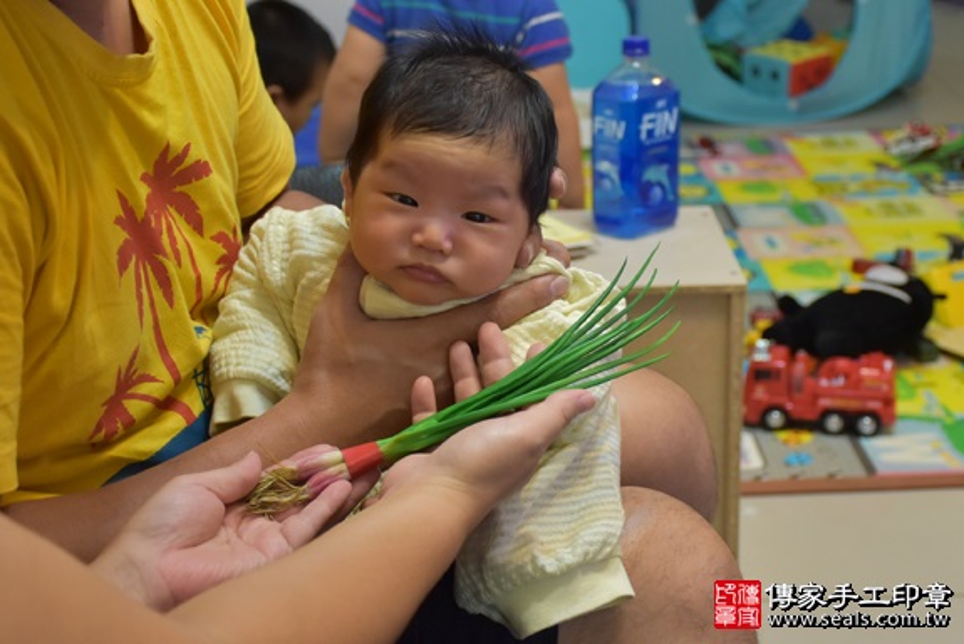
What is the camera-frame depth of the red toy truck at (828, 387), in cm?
211.9
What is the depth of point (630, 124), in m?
1.77
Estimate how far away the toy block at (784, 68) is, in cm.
389.3
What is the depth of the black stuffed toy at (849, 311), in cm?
229.1
